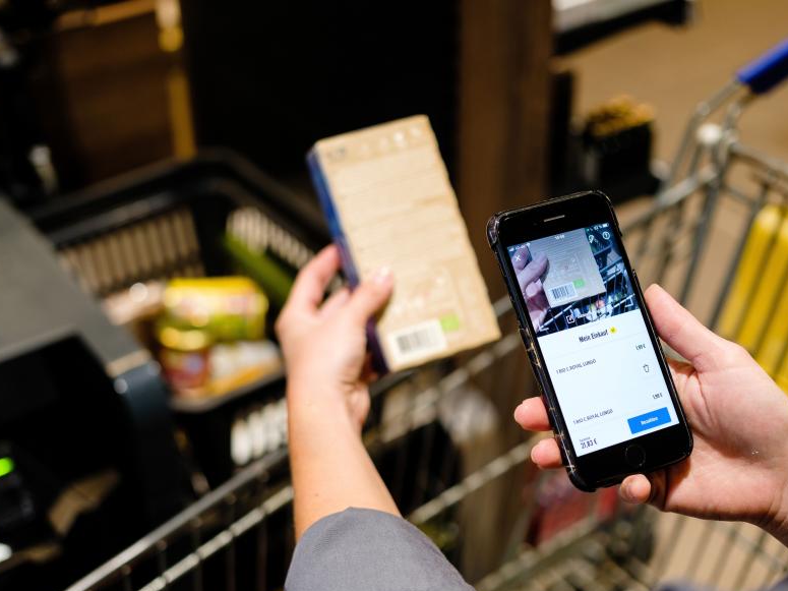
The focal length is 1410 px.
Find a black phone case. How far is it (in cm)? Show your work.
Location: (534, 354)
Edge pixels: (524, 208), (605, 486)
Size in the image = √((605 - 524)² + (486 - 208)²) = 290 px
Real size ≈ 13.7 cm
Distance from the camera = focal length · real size / size in the image = 1410 · 13.7 / 290 = 66.6 cm
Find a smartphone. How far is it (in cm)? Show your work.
Location: (589, 340)
Edge pixels: (542, 203), (638, 472)
Size in the image = √((638 - 542)² + (472 - 203)²) = 286 px
Real size ≈ 13.6 cm
Distance from the camera = focal length · real size / size in the image = 1410 · 13.6 / 286 = 67.0 cm
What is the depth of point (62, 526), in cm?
76.8
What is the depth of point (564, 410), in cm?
67.2
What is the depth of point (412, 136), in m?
0.747
